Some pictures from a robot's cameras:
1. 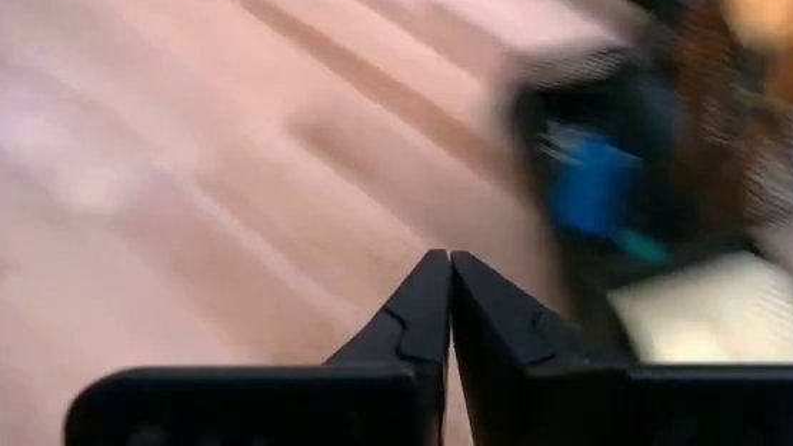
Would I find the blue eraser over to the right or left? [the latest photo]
right
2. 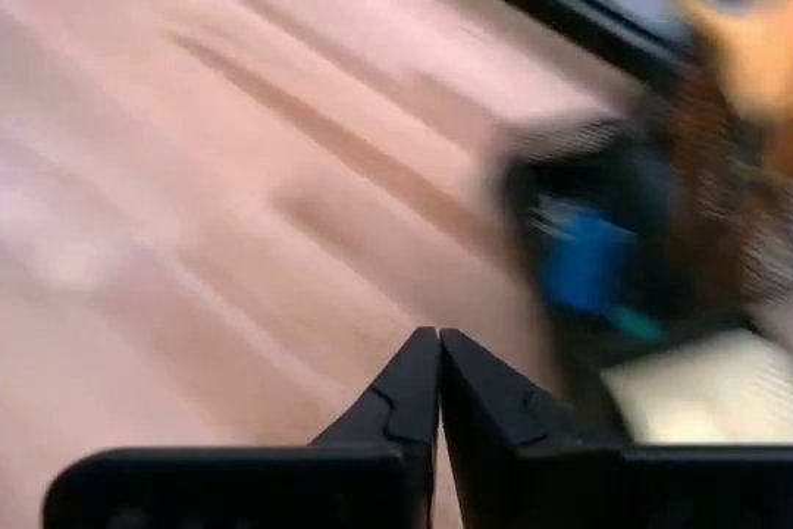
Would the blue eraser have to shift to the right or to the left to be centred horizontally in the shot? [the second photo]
left
